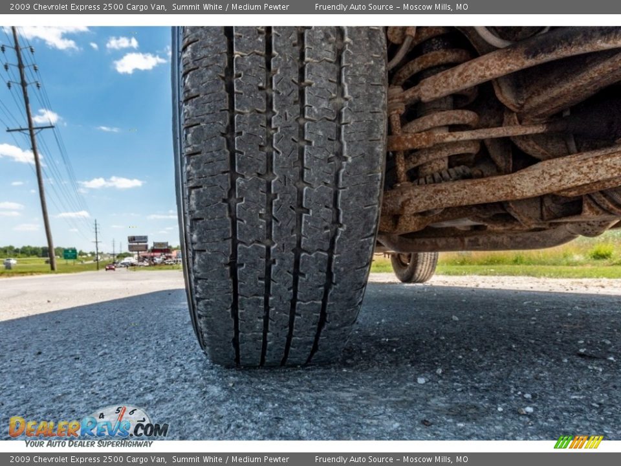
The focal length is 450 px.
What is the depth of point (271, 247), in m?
0.586
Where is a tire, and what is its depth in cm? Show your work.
Position in the image: (279, 185)
Opposite edges: (271, 364), (284, 27)
Size in the image = √((284 - 271)² + (364 - 27)²) = 337 px
Physical size ≈ 42.9 cm
Depth = focal length × physical size / size in the image = 450 × 42.9 / 337 = 57.3 cm
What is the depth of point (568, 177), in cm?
67.4
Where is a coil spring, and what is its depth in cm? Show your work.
Position in the image: (431, 110)
Opposite edges: (422, 28), (436, 182)
Size in the image = √((436 - 422)² + (182 - 28)²) = 155 px
Physical size ≈ 25.2 cm
Depth = focal length × physical size / size in the image = 450 × 25.2 / 155 = 73.2 cm
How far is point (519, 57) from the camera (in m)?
0.621
